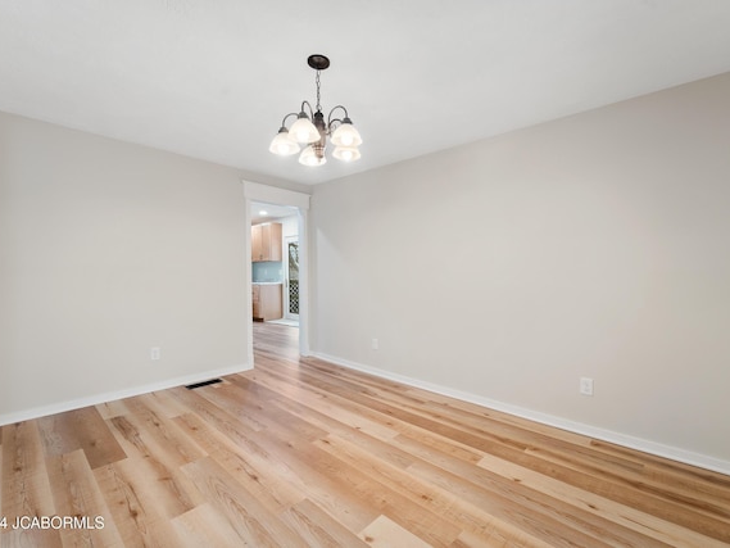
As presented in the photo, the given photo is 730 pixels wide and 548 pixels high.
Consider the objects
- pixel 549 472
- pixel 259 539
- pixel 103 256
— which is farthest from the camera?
pixel 103 256

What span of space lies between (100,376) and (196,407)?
96 centimetres

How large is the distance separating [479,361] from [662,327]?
1.34 metres

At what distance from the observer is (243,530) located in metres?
1.54

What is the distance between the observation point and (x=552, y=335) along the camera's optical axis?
8.45ft

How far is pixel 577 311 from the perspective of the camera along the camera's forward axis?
2.45m

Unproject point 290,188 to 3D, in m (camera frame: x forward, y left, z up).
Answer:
(4.44, 1.00, 1.17)

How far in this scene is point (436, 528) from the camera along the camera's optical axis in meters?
1.54

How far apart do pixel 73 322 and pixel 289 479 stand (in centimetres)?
244

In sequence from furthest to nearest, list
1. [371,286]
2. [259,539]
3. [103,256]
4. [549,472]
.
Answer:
[371,286], [103,256], [549,472], [259,539]

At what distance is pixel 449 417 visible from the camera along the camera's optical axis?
8.91 feet

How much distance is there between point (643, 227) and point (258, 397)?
344 cm

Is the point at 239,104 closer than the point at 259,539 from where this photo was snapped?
No

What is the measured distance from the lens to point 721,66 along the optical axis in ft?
6.18

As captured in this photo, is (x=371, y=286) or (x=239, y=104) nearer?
(x=239, y=104)

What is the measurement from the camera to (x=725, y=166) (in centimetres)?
194

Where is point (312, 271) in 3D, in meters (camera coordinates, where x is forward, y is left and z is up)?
(4.68, 0.75, 0.04)

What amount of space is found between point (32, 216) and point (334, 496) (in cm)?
320

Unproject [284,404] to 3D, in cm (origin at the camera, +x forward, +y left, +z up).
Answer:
(297, 73, -119)

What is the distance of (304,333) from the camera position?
15.4ft

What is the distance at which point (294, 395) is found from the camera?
10.4 feet

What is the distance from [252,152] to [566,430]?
3.78 meters

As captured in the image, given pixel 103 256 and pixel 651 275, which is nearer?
pixel 651 275
